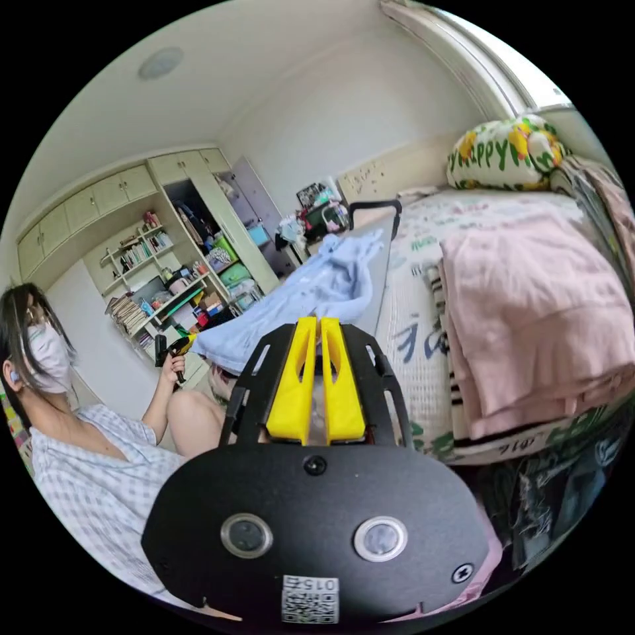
(1) What's the depth to the point at (446, 210)?
A. 0.4 m
B. 0.7 m
C. 0.3 m
Solution: B. 0.7 m
(2) Please determine whether the point at (325, 155) is closer to the camera than the point at (208, 243).
A. Yes
B. No
Solution: A. Yes
(3) dist the point at (216, 260) to the point at (474, 334)?
A. 2.7 m
B. 1.2 m
C. 5.7 m
Solution: A. 2.7 m
(4) Identify the one closer to the camera: the point at (474, 334) or the point at (169, 262).
A. the point at (169, 262)
B. the point at (474, 334)
Solution: B. the point at (474, 334)
(5) Can you tell how far the point at (216, 260) is from the camera?
A. 1.5 m
B. 2.2 m
Solution: B. 2.2 m
